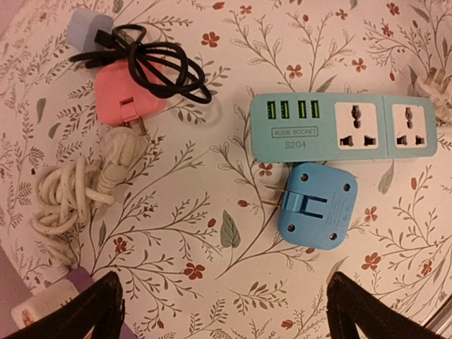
Which half of a non-mirrored copy of this photo contains the pink adapter seen at (127, 95), right or left?
left

From the camera's view, a person staring at the pink adapter seen at (127, 95) hears 'look at the blue adapter seen at (314, 205)'. Which way do they turn, left or right?
right

Which way should the gripper drift, right or left, to steer clear of the teal power strip?
left

If you cropped rows off the top of the photo one at a time, which of the blue adapter seen at (314, 205) or the pink adapter seen at (127, 95) would disappear first?
the pink adapter

If the robot shifts sideways to the camera's left, does it go away from or toward the blue adapter seen at (314, 205)?
away from

